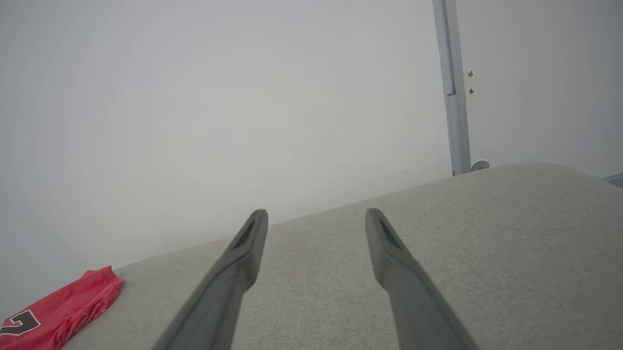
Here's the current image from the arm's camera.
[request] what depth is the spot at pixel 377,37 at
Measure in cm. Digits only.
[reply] 46.5
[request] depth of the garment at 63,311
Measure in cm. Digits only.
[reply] 42.5
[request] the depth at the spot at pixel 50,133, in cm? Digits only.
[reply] 56.6
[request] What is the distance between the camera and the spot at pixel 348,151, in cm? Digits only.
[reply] 55.8
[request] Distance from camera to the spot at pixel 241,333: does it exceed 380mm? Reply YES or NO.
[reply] NO
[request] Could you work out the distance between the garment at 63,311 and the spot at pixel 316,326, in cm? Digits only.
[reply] 50.7
